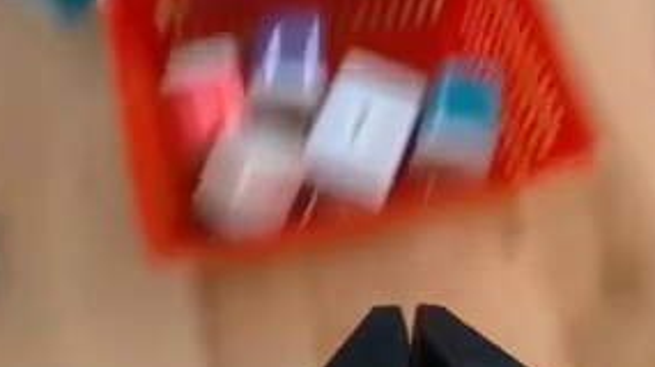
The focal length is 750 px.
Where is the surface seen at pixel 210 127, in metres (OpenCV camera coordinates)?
(-0.043, -0.021, 0.282)

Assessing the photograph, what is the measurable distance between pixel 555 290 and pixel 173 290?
0.150 metres

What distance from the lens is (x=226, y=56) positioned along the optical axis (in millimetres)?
286

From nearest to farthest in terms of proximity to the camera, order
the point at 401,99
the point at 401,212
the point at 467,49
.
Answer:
the point at 401,212 < the point at 401,99 < the point at 467,49

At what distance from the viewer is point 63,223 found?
0.995ft

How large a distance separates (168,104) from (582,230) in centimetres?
17.1

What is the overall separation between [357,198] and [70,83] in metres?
0.138

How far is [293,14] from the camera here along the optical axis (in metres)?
0.305

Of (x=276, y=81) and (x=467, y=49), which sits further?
(x=467, y=49)

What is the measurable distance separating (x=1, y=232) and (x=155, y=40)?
9.9 centimetres

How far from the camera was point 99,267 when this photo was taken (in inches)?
11.68

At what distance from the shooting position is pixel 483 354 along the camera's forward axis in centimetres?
8.6

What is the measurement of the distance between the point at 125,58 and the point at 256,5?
0.061m

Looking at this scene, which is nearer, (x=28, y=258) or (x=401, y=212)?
(x=401, y=212)

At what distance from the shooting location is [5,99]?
0.323m

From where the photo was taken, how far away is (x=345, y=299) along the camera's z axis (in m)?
0.292

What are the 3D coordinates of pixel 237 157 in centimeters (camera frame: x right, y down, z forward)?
(-3.1, -0.9, 26.8)

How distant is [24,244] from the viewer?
0.300 m

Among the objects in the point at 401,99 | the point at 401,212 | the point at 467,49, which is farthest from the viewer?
the point at 467,49

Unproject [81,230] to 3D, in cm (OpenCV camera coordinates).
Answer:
(-9.8, 1.9, 30.2)

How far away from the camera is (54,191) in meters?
0.308

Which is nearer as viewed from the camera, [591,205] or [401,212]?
[401,212]

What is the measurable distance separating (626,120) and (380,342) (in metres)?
0.263
